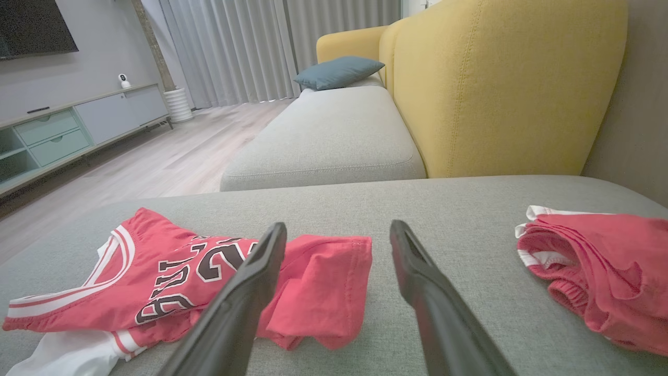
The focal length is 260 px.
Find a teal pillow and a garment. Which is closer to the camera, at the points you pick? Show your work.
Teal pillow: at (330, 74), depth ≈ 155.3 cm
Garment: at (595, 252), depth ≈ 18.4 cm
Comparison: 18.4 < 155.3
Closer: garment
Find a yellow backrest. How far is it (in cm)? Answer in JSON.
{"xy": [502, 71], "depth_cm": 43.7}
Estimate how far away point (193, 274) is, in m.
0.239
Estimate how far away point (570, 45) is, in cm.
40.2
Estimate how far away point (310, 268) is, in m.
0.188
